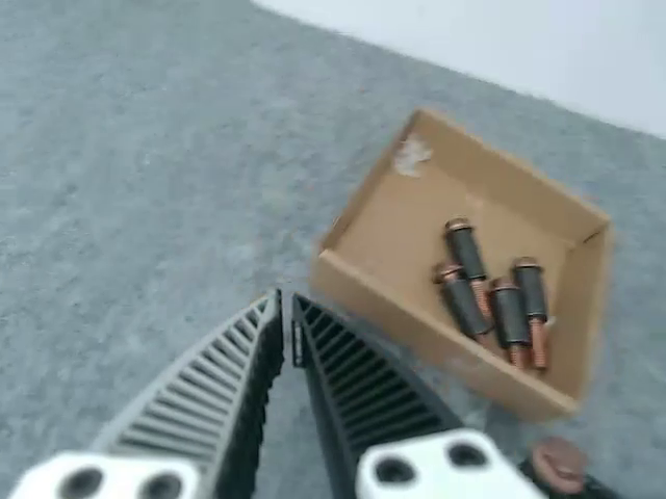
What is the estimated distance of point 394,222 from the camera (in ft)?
1.03

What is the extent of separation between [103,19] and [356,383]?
1.207 feet

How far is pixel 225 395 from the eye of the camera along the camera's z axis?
3.61 inches

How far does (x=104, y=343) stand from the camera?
230 mm

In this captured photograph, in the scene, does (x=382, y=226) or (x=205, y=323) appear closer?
(x=205, y=323)

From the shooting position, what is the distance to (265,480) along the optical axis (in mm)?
217

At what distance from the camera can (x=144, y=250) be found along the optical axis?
26.1cm

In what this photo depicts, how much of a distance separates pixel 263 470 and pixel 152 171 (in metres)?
0.18

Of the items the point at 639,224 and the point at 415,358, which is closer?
the point at 415,358

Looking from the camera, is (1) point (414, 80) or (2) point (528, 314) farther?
(1) point (414, 80)

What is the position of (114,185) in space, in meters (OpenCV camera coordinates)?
(-0.128, -0.039, 0.279)

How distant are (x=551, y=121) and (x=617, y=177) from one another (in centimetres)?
7.6

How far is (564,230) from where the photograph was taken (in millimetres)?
341

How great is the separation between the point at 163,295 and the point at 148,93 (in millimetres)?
155

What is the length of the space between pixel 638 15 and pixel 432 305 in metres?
0.30

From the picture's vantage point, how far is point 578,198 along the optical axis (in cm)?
32.3

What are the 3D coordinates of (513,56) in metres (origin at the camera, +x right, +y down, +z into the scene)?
(0.160, -0.172, 0.418)

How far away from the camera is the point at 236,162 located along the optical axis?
311 mm

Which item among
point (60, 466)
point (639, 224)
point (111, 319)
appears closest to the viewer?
point (60, 466)

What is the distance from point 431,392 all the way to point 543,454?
119 mm

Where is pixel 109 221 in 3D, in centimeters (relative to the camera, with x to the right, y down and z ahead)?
(-12.5, -1.6, 26.5)

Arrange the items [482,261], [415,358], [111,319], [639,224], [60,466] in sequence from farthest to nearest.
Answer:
[639,224] > [482,261] > [415,358] > [111,319] > [60,466]

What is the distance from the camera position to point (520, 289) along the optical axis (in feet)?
0.97
